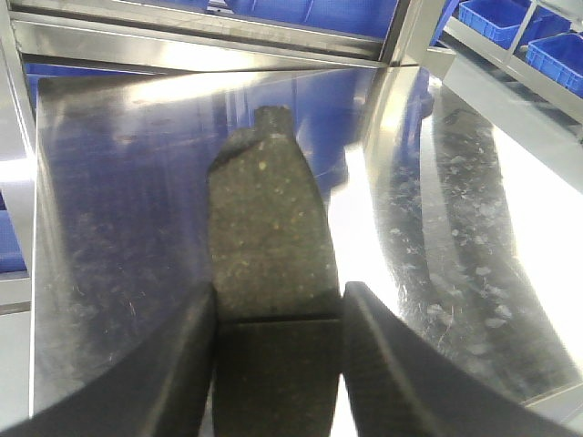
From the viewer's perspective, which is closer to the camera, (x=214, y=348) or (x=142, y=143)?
(x=214, y=348)

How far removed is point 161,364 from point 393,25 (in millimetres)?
778

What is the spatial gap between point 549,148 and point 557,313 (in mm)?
2172

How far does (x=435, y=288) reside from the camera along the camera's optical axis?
40.6 cm

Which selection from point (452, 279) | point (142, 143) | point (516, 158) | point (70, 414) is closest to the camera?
point (70, 414)

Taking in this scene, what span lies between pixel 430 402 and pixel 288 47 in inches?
28.42

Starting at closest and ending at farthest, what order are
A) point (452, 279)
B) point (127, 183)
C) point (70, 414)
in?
point (70, 414) → point (452, 279) → point (127, 183)

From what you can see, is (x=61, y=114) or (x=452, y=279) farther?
(x=61, y=114)

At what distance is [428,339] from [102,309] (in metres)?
0.255

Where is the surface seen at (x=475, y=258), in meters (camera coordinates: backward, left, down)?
(-0.443, -0.192, 0.058)

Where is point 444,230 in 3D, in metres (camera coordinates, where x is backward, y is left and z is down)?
(-0.468, -0.172, 0.033)

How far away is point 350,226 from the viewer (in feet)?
1.481

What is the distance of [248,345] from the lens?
0.112m

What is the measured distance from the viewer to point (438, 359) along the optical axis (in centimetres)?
8.1

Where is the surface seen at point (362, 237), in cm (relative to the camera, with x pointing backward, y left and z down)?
(-44.1, -8.1, 3.8)

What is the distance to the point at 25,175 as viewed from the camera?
0.624 metres

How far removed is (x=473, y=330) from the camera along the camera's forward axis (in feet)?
1.236

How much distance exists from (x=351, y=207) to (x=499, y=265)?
0.154 m

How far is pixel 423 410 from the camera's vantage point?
0.062 meters

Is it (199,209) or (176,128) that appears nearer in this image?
(199,209)

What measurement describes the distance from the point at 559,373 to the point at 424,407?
1.229ft

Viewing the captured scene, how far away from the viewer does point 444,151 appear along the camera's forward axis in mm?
588

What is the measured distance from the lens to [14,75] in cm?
55.6
